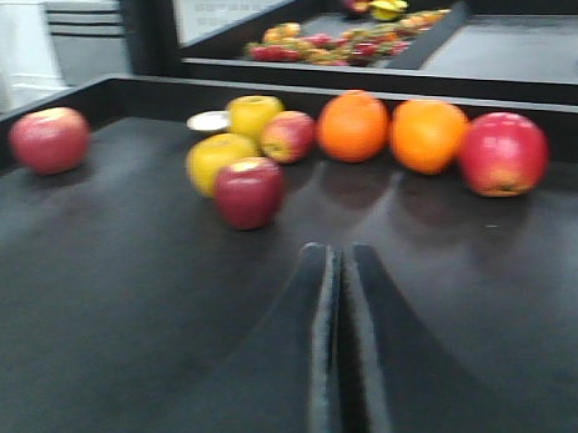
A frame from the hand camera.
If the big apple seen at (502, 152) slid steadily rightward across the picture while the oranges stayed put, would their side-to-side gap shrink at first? no
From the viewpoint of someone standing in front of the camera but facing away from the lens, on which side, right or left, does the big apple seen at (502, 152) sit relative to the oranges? right
